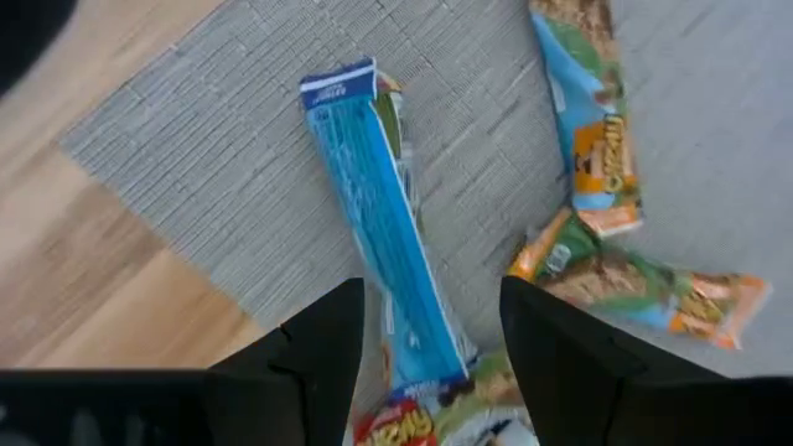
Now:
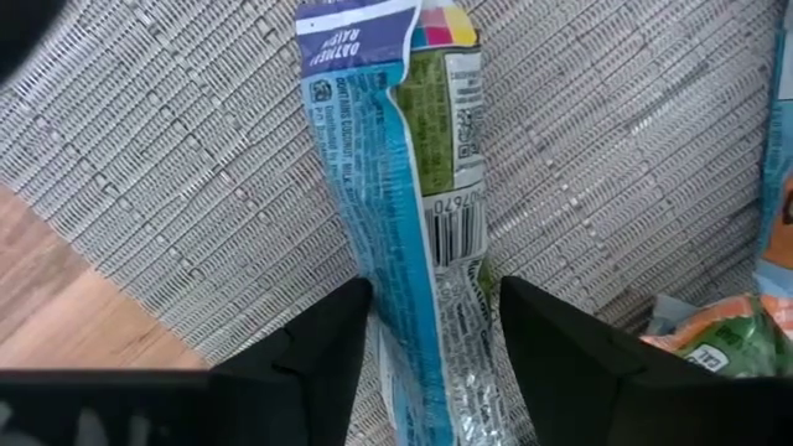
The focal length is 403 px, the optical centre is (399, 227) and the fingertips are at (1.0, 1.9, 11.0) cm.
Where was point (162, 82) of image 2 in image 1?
[222, 123]
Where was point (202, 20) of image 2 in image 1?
[248, 88]
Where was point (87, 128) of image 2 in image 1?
[172, 153]
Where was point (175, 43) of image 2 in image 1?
[231, 101]
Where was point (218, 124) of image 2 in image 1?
[256, 145]
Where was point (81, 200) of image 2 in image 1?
[164, 199]
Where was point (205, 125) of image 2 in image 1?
[247, 147]
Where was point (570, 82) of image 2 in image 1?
[453, 110]
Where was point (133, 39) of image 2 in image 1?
[206, 99]
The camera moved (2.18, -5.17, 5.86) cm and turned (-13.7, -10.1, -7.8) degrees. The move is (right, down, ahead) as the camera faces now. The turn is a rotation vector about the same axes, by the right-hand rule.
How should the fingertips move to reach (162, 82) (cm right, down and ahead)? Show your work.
Match in image 1: (222, 123)
Lens distortion: small
Without the rotation = (222, 123) rotated by (13.7, 10.1, 7.8) degrees = (311, 1)
Parallax in x = 311 − 162 = 149 px
Pixels from centre = 311 − 399 = -88 px
Depth = (focal length × move right − pixels from centre × move ahead) / parallax = (403 × 2.18 − (-88) × 5.86) / 149 = (878.54 − (-515.68)) / 149 = 1394.22 / 149 = 9.4 cm
Right of the camera = (x − centre x) × depth / focal length = (162 − 399) × 9.4 / 403 = -5.5 cm
Down from the camera = (y − centre y) × depth / focal length = (82 − 227) × 9.4 / 403 = -3.4 cm
From the fingertips = (right, down, depth) − fingertips = (-5.5, -3.4, 9.4) − (1.0, 1.9, 11.0) = (-6.5, -5.3, -1.6) cm
Is that point where the fingertips would close? no
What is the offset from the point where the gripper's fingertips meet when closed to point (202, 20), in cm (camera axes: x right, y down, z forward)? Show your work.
Match in image 1: (248, 88)
Lens distortion: small
Without the rotation = (248, 88) rotated by (13.7, 10.1, 7.8) degrees = (340, -39)
Parallax in x = 340 − 202 = 138 px
Pixels from centre = 340 − 399 = -59 px
Depth = (focal length × move right − pixels from centre × move ahead) / parallax = (403 × 2.18 − (-59) × 5.86) / 138 = (878.54 − (-345.74)) / 138 = 1224.28 / 138 = 8.9 cm
Right of the camera = (x − centre x) × depth / focal length = (202 − 399) × 8.9 / 403 = -4.4 cm
Down from the camera = (y − centre y) × depth / focal length = (20 − 227) × 8.9 / 403 = -4.6 cm
From the fingertips = (right, down, depth) − fingertips = (-4.4, -4.6, 8.9) − (1.0, 1.9, 11.0) = (-5.4, -6.5, -2.1) cm
Is that point where the fingertips would close? no
